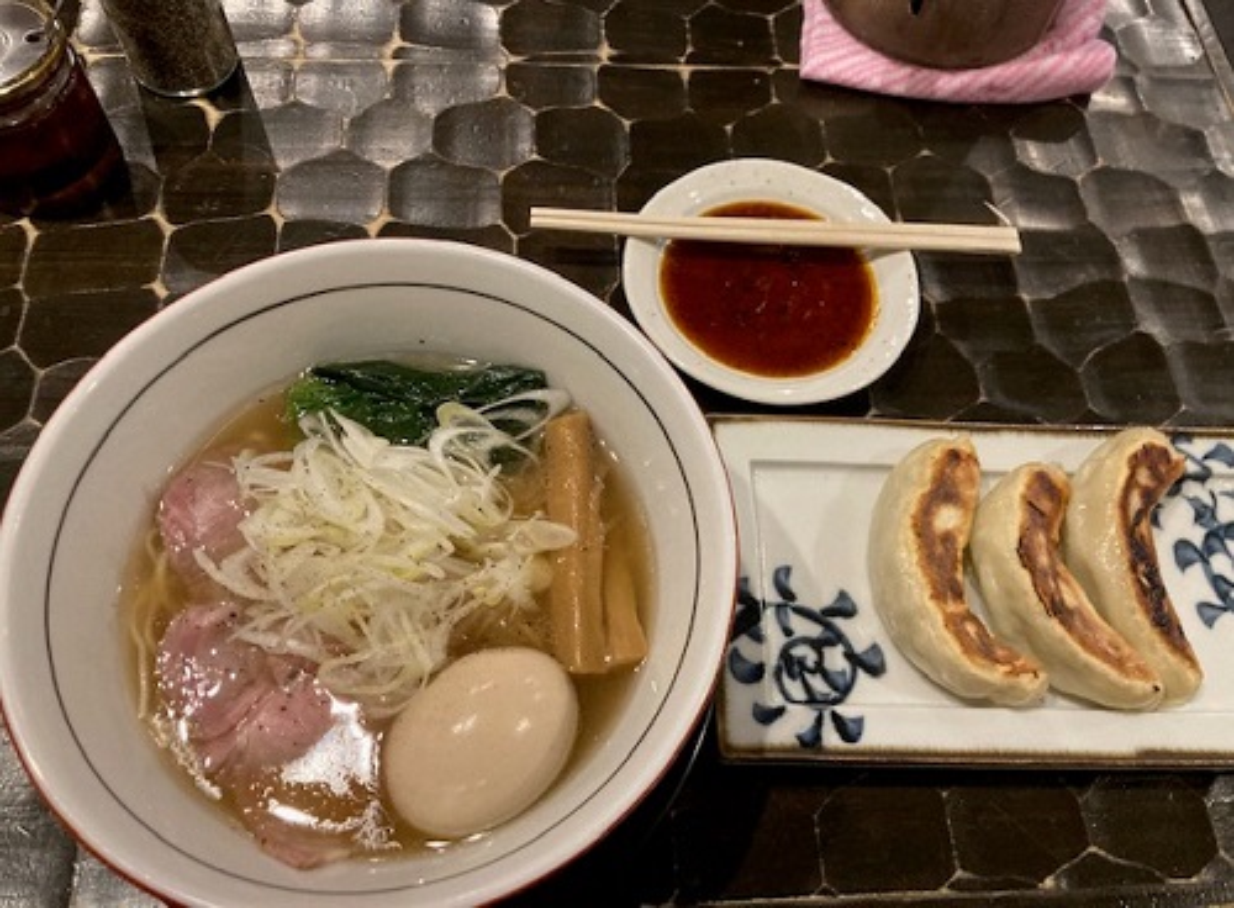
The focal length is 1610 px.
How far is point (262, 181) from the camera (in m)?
0.684
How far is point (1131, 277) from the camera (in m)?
0.696
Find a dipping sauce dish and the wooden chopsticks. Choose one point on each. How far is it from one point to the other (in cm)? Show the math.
Dipping sauce dish: pixel (771, 289), depth ≈ 66.5 cm
Wooden chopsticks: pixel (783, 233), depth ≈ 65.9 cm
Offset in the image plane ≈ 2.3 cm
Depth offset = 66.5 - 65.9 = 0.6 cm
Total distance = √(offset in the image plane² + depth offset²) = √(2.3² + 0.6²) = 2.4 cm
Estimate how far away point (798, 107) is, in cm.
73.4
